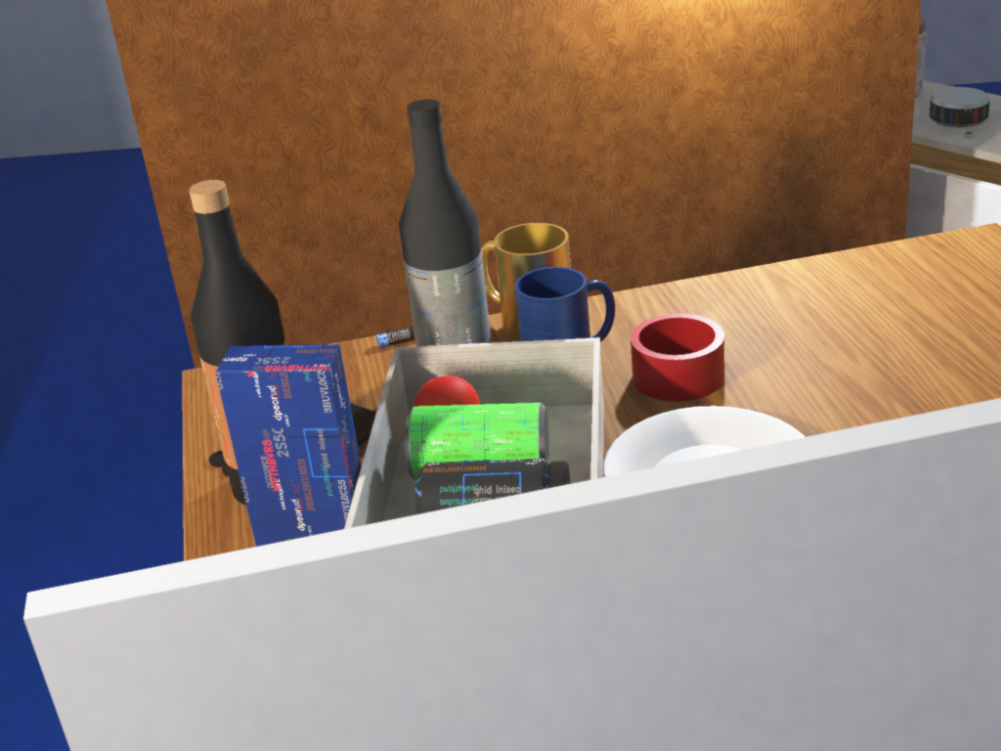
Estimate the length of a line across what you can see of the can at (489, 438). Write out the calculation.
Physical size ≈ 12.5 cm
Endpoints: (404, 444), (548, 434)
Size in the image = √((548 − 404)² + (444 − 434)²) = 144 px
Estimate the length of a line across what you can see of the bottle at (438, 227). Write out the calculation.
Physical size ≈ 23.9 cm
Endpoints: (423, 99), (452, 344)
Size in the image = √((452 − 423)² + (344 − 99)²) = 247 px
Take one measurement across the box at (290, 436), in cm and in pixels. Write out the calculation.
Physical size ≈ 10.1 cm
Endpoints: (233, 448), (353, 424)
Size in the image = √((353 − 233)² + (448 − 424)²) = 122 px
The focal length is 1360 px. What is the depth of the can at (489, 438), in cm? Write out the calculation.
Distance = focal length × physical size / size in the image = 1360 × 12.5 / 144 = 118.1 cm
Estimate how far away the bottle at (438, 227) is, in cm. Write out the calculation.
Distance = focal length × physical size / size in the image = 1360 × 23.9 / 247 = 131.6 cm
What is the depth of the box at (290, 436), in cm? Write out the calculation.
Distance = focal length × physical size / size in the image = 1360 × 10.1 / 122 = 112.6 cm
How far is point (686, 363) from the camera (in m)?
1.309
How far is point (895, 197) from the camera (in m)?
1.840
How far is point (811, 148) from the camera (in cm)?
177.7
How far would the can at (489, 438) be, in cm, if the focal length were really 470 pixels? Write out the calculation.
Distance = focal length × physical size / size in the image = 470 × 12.5 / 144 = 40.8 cm
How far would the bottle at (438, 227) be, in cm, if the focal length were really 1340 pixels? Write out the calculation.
Distance = focal length × physical size / size in the image = 1340 × 23.9 / 247 = 129.7 cm
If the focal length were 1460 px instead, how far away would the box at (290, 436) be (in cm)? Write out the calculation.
Distance = focal length × physical size / size in the image = 1460 × 10.1 / 122 = 120.9 cm
